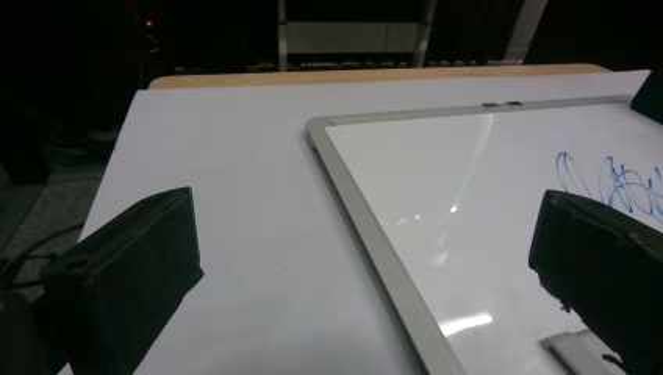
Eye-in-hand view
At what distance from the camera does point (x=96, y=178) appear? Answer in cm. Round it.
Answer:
123 cm.
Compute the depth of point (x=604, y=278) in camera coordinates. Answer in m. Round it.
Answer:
0.07 m.
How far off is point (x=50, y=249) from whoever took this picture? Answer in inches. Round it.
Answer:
38 in.
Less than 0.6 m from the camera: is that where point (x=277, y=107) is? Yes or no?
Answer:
Yes.
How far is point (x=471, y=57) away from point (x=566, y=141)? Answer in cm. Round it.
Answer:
232 cm.
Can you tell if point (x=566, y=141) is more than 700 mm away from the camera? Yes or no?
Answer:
No.
